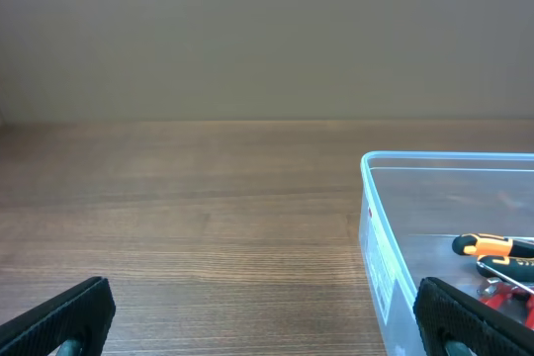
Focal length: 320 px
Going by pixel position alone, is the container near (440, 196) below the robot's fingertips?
No
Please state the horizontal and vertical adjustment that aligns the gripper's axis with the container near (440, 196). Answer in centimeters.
Right: 17.4 cm, down: 8.3 cm
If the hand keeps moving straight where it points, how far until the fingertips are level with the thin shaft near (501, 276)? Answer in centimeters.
13.4 cm
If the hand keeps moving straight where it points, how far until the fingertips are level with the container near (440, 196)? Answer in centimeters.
20.8 cm
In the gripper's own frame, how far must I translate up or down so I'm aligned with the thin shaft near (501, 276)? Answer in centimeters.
Down: 11.9 cm
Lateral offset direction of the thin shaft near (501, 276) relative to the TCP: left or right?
Right
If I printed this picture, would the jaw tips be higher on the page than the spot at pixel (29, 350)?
Yes
